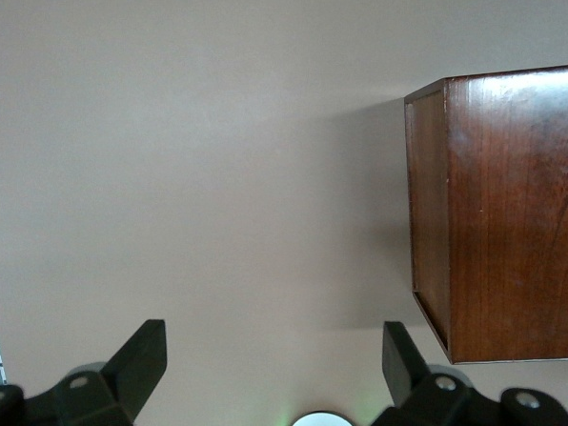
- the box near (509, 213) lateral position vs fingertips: right: 10 in
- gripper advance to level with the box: 10 in
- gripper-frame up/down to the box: up: 1 in
